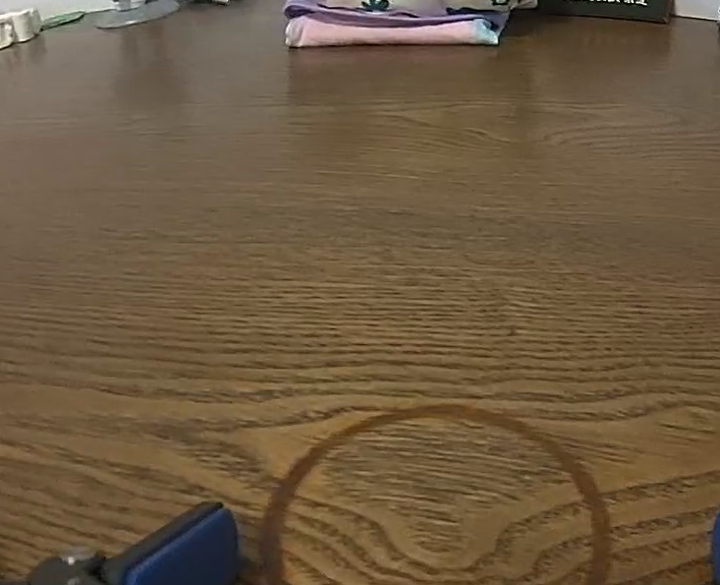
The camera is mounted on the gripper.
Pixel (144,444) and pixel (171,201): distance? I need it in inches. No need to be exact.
6in
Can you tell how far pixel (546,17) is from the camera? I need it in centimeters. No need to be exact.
51cm
